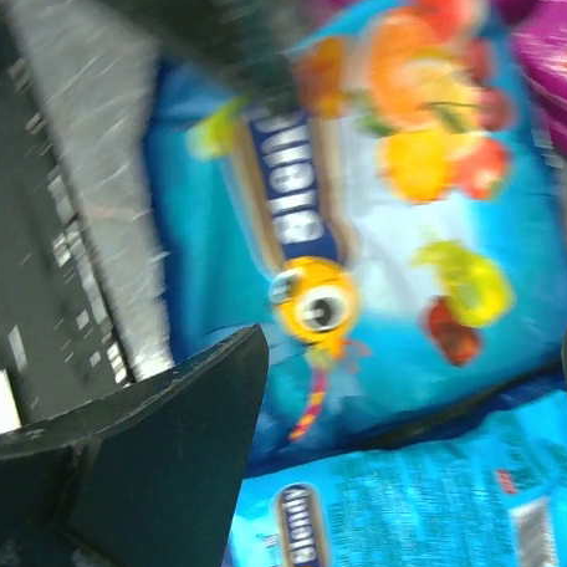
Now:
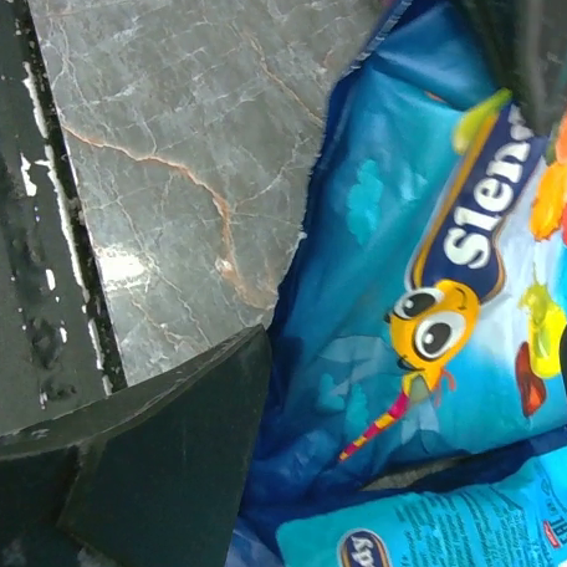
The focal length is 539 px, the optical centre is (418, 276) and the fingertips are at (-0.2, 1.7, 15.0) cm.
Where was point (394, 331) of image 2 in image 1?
[281, 315]
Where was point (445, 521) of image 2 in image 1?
[382, 472]
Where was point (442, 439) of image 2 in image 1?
[375, 403]
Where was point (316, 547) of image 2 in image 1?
[256, 498]
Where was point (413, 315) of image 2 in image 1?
[291, 297]
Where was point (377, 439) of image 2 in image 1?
[319, 415]
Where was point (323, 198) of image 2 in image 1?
[164, 227]
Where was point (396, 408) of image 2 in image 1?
[318, 382]
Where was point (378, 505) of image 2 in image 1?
[321, 463]
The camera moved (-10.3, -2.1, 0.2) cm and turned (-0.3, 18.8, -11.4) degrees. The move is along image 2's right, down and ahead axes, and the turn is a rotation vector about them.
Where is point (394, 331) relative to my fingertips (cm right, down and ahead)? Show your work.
Match in image 1: (281, 315)
Lens distortion: small
Without the rotation = (281, 315) rotated by (0.3, -18.8, 11.4) degrees = (63, 266)
Parallax in x = 63 − 394 = -331 px
Pixels from centre = 63 − 418 = -355 px
Depth = (focal length × move right − pixels from centre × move ahead) ÷ parallax = (539 × (-10.3) − (-355) × 0.2) ÷ (-331) = (-5551.7 − (-71)) ÷ (-331) = -5480.7 ÷ (-331) = 16.6 cm
Right of the camera = (x − centre x) × depth ÷ focal length = (394 − 418) × 16.6 ÷ 539 = -0.7 cm
Down from the camera = (y − centre y) × depth ÷ focal length = (331 − 276) × 16.6 ÷ 539 = 1.7 cm
From the fingertips = (right, down, depth) − fingertips = (-0.7, 1.7, 16.6) − (-0.2, 1.7, 15.0) = (-0.5, 0.0, 1.6) cm
Between the fingers? maybe
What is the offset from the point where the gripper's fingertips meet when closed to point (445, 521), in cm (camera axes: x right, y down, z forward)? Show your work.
Match in image 1: (382, 472)
Lens distortion: small
Without the rotation = (382, 472) rotated by (0.3, -18.8, 11.4) degrees = (152, 456)
Parallax in x = 152 − 445 = -293 px
Pixels from centre = 152 − 418 = -266 px
Depth = (focal length × move right − pixels from centre × move ahead) ÷ parallax = (539 × (-10.3) − (-266) × 0.2) ÷ (-293) = (-5551.7 − (-53.2)) ÷ (-293) = -5498.5 ÷ (-293) = 18.8 cm
Right of the camera = (x − centre x) × depth ÷ focal length = (445 − 418) × 18.8 ÷ 539 = 0.9 cm
Down from the camera = (y − centre y) × depth ÷ focal length = (521 − 276) × 18.8 ÷ 539 = 8.5 cm
From the fingertips = (right, down, depth) − fingertips = (0.9, 8.5, 18.8) − (-0.2, 1.7, 15.0) = (1.1, 6.8, 3.8) cm
Between the fingers? no
